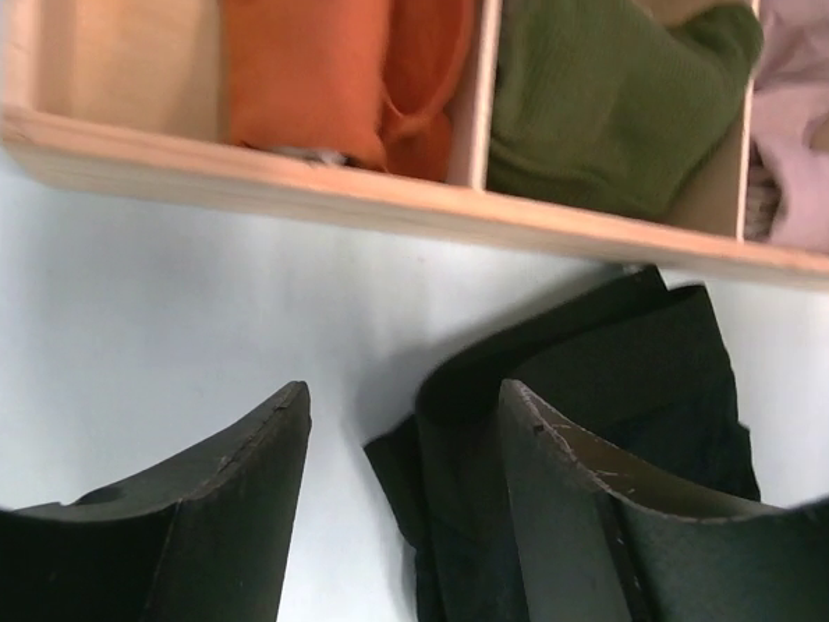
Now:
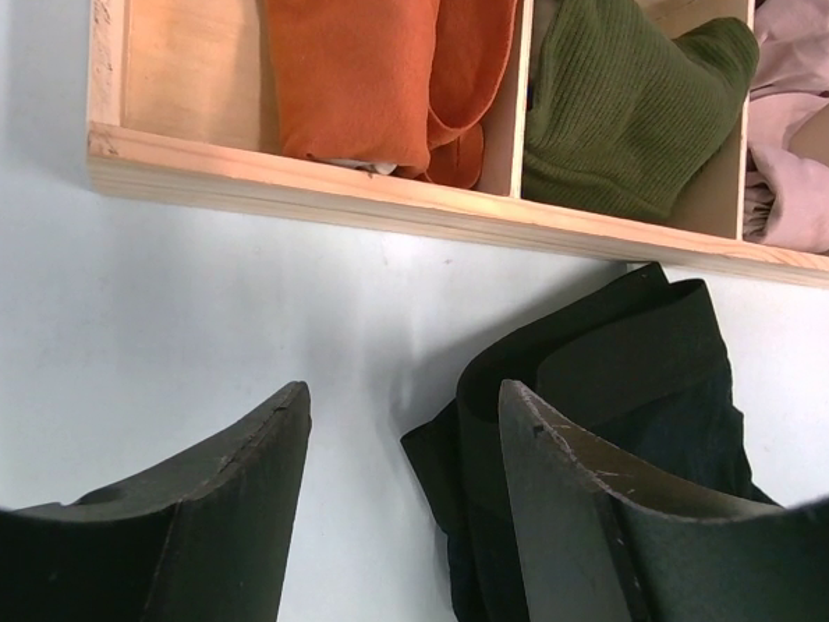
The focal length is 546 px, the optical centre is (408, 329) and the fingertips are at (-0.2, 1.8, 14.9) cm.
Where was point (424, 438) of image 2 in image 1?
[386, 447]
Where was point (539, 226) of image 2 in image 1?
[506, 222]
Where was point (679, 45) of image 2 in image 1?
[671, 29]
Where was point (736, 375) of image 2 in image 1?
[741, 388]
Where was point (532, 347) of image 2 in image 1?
[505, 353]
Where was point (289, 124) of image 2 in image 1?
[234, 113]
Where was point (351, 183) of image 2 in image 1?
[291, 174]
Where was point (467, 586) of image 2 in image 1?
[432, 602]
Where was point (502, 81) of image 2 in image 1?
[464, 67]
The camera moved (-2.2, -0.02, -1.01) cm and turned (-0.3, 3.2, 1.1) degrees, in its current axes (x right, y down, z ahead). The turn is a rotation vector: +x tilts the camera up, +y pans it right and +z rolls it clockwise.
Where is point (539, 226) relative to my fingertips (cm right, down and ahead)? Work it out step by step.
Match in image 1: (506, 222)
Lens distortion: small
Corrected for the turn = (506, 222) rotated by (0.3, -3.2, -1.1) degrees = (473, 218)
Disparity in x = 473 - 539 = -66 px
Pixels from centre = 473 - 408 = 65 px
Depth = (focal length × move right - pixels from centre × move ahead) / disparity = (546 × (-2.2) - 65 × (-1.01)) / (-66) = (-1201.2 - (-65.65)) / (-66) = -1135.55 / (-66) = 17.2 cm
Right of the camera = (x - centre x) × depth / focal length = (539 - 408) × 17.2 / 546 = 4.1 cm
Down from the camera = (y - centre y) × depth / focal length = (226 - 329) × 17.2 / 546 = -3.2 cm
Offset = (right, down, depth) - fingertips = (4.1, -3.2, 17.2) - (-0.2, 1.8, 14.9) = (4.3, -5.0, 2.3) cm
If I closed now, would that point be between the fingertips? no
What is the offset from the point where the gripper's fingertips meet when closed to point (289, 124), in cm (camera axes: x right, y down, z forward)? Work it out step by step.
Match in image 1: (234, 113)
Lens distortion: small
Corrected for the turn = (234, 113) rotated by (0.3, -3.2, -1.1) degrees = (195, 109)
Disparity in x = 195 - 289 = -94 px
Pixels from centre = 195 - 408 = -213 px
Depth = (focal length × move right - pixels from centre × move ahead) / disparity = (546 × (-2.2) - (-213) × (-1.01)) / (-94) = (-1201.2 - 215.13) / (-94) = -1416.33 / (-94) = 15.1 cm
Right of the camera = (x - centre x) × depth / focal length = (289 - 408) × 15.1 / 546 = -3.3 cm
Down from the camera = (y - centre y) × depth / focal length = (124 - 329) × 15.1 / 546 = -5.7 cm
Offset = (right, down, depth) - fingertips = (-3.3, -5.7, 15.1) - (-0.2, 1.8, 14.9) = (-3.1, -7.5, 0.2) cm
If I closed now, would that point be between the fingertips? no
